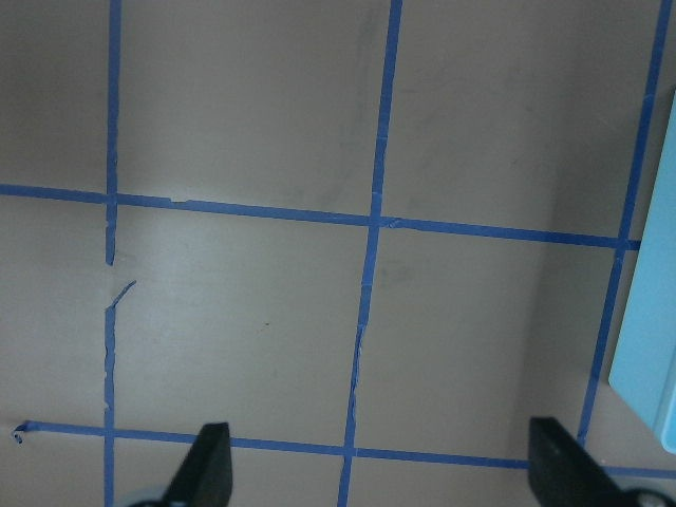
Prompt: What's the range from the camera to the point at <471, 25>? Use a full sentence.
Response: Measured from the camera, the point at <471, 25> is 16.8 in away.

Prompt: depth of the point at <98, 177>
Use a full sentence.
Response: The distance between the lens and the point at <98, 177> is 17.7 in.

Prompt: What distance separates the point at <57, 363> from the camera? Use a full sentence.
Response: The camera sees the point at <57, 363> at a depth of 19.0 in.

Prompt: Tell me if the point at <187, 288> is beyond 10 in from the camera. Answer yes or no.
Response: Yes

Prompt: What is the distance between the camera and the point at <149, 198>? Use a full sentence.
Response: The point at <149, 198> is at a depth of 17.8 in.

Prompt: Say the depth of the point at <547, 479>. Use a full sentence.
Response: The point at <547, 479> has a depth from the camera of 5.2 in.

